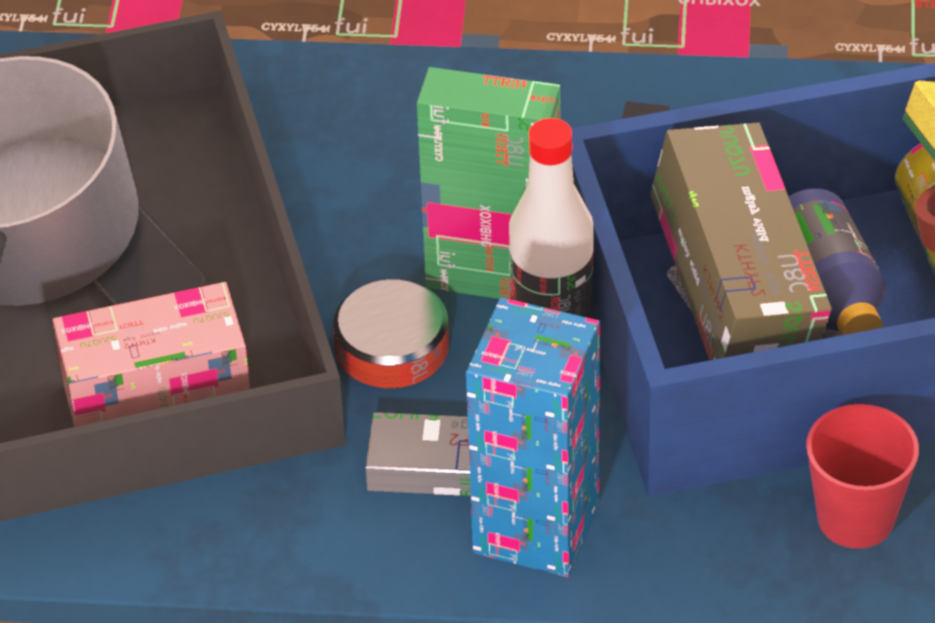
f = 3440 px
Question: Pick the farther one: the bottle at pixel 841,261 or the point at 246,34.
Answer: It's the point at 246,34.

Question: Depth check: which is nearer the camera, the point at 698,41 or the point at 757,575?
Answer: The closer one is the point at 757,575.

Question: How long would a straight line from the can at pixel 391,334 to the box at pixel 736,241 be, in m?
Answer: Roughly 0.27 meters in a straight line.

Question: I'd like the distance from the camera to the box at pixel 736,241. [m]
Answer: I'd say 2.46 meters.

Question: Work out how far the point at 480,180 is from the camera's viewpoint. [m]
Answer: The point at 480,180 sits about 2.51 meters away.

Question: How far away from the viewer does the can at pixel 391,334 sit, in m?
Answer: Roughly 2.53 meters.

